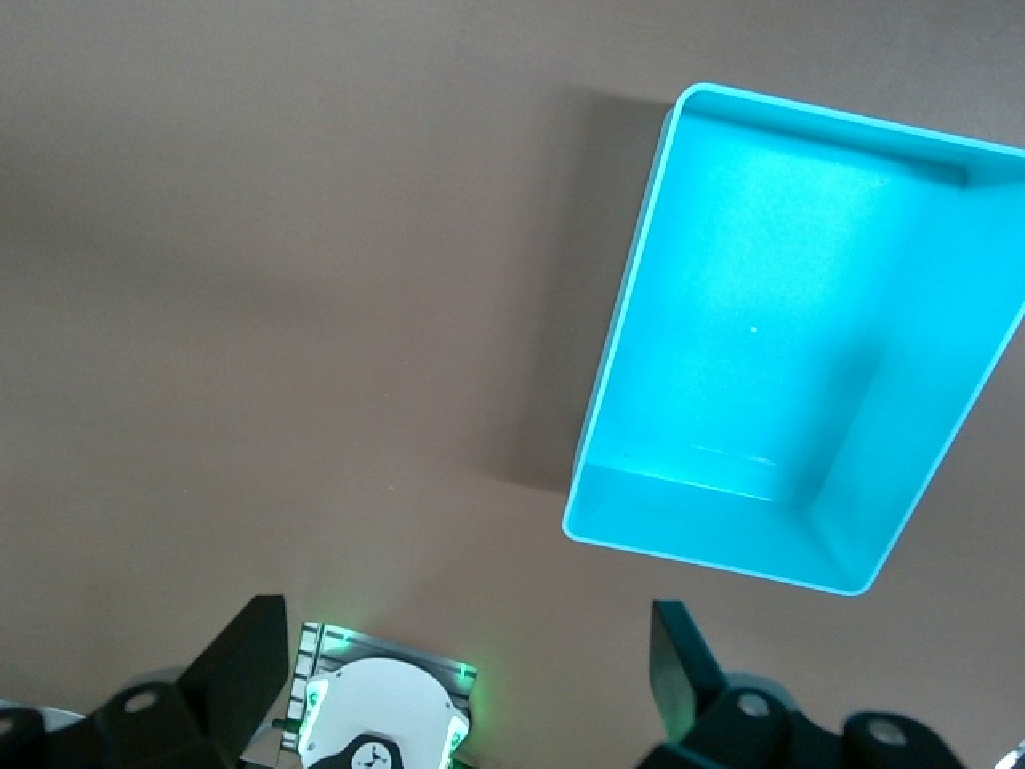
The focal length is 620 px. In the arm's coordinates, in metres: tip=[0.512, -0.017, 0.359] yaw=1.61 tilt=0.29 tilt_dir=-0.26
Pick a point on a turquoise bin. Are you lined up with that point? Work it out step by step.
Turquoise bin: at (820, 305)
Spot straight below the gripper: (537, 285)
Error right in the image ≈ 0.224 m
Error up in the image ≈ -0.014 m
Image right, in the arm's axes = (cos(yaw), sin(yaw)) = (cos(1.61), sin(1.61)) = (-0.039, 0.999)
Image up, in the arm's axes = (-sin(yaw), cos(yaw)) = (-0.999, -0.039)
Move = error right * image right + error up * image up = 0.224 * (-0.039, 0.999) + (-0.014) * (-0.999, -0.039) = (0.005, 0.224) m
Goal = tip + move = (0.512, -0.017) + (0.005, 0.224) = (0.517, 0.207) m
Length of the move = sqrt(0.005^2 + 0.224^2) = 0.224 m
Lined up (within 0.02 m)? 0.224 >= 0.02, so no
